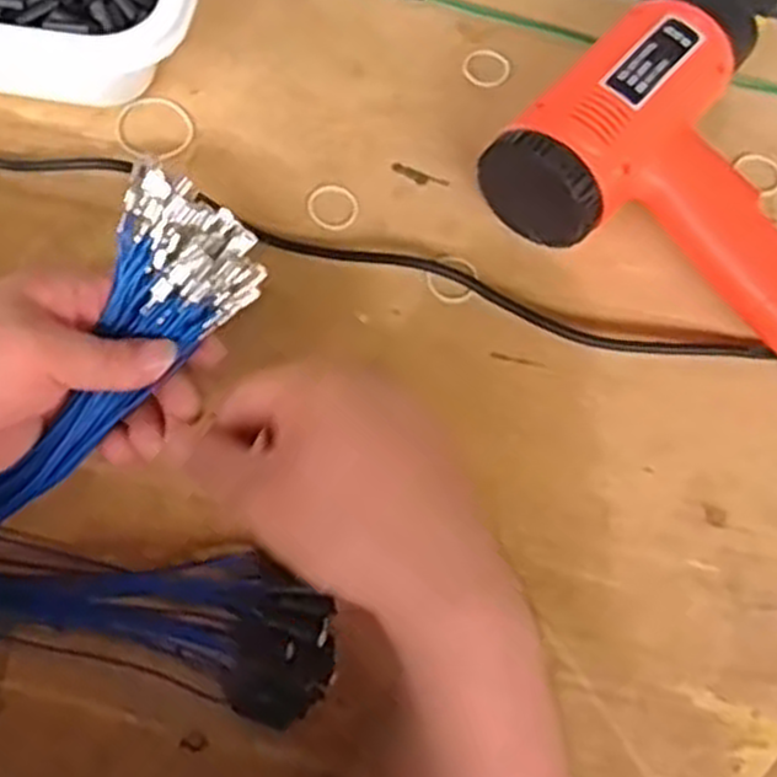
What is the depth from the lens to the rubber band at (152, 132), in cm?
58.9
